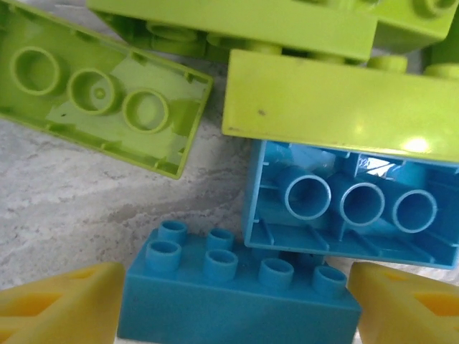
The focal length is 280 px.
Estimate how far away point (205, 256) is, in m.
0.076
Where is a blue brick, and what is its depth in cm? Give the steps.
Position in the image: (224, 297)
Opposite edges: (126, 277), (359, 308)
Apparent size = √((359 - 126)² + (308 - 277)²) = 235 px
True size ≈ 6.1 cm
Depth = focal length × true size / apparent size = 280 × 6.1 / 235 = 7.3 cm
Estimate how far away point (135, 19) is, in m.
0.074
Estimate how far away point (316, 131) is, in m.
0.066
